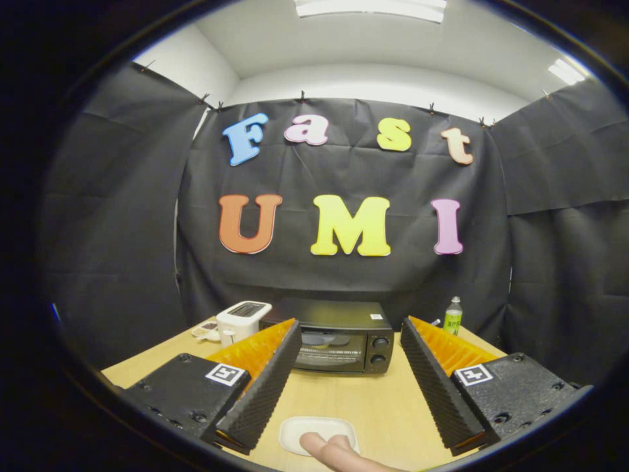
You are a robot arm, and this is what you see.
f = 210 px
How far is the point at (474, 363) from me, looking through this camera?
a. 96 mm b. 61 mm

b

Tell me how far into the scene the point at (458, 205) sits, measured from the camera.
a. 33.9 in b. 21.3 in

a

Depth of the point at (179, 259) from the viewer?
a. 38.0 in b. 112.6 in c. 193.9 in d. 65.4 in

a

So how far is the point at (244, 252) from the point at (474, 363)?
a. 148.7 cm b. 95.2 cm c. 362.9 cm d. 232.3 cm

b

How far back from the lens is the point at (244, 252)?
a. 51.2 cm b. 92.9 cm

b

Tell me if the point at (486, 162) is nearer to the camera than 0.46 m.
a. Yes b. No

b

